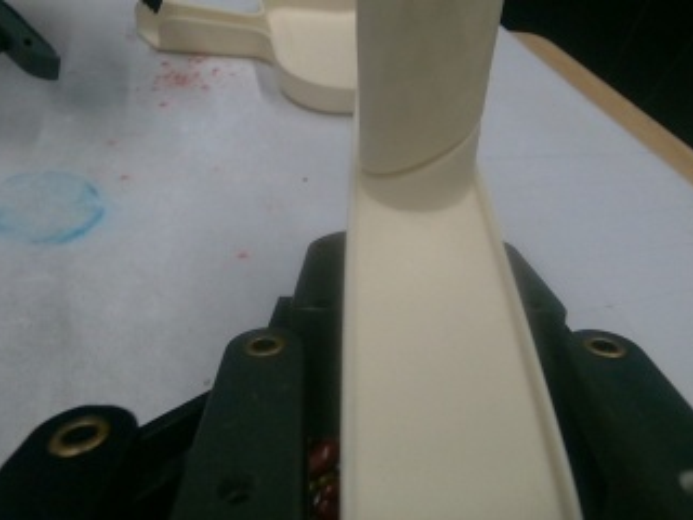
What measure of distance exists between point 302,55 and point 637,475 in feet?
1.141

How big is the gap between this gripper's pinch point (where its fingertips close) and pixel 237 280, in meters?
0.098

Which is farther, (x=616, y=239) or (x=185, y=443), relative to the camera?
(x=616, y=239)

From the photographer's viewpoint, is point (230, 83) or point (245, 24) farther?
point (245, 24)

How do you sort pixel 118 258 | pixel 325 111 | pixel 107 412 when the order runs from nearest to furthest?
pixel 107 412
pixel 118 258
pixel 325 111

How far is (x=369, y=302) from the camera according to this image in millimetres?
83

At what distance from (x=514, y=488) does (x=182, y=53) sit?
1.090 ft

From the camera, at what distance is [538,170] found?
0.966 feet

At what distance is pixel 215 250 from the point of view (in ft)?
0.655

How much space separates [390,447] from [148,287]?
0.468ft

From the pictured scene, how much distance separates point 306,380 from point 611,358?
0.147 feet

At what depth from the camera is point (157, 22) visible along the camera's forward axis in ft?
0.993

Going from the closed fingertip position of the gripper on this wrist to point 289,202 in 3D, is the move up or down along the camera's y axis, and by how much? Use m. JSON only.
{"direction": "up", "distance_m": 0.034}

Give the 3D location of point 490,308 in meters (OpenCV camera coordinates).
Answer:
(0.025, 0.008, 0.080)

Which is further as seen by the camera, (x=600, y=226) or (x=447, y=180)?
(x=600, y=226)

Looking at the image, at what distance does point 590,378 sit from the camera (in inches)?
2.50

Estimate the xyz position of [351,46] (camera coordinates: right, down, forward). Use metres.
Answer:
(0.005, -0.169, 0.372)

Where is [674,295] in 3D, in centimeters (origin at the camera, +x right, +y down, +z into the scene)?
(16.7, 1.8, 23.0)

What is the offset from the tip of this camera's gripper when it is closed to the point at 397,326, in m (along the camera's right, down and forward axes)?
(-0.006, 0.005, -0.033)

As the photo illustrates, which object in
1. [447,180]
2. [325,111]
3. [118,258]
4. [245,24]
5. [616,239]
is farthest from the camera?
[245,24]

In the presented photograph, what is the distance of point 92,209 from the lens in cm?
20.4

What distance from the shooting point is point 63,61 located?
283 millimetres

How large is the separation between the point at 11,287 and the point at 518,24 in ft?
4.314

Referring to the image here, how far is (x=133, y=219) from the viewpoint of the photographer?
0.671ft

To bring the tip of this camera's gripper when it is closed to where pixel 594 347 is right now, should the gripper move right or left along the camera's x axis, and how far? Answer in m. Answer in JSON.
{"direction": "right", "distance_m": 0.024}

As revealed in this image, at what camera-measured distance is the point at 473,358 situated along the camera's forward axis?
73mm
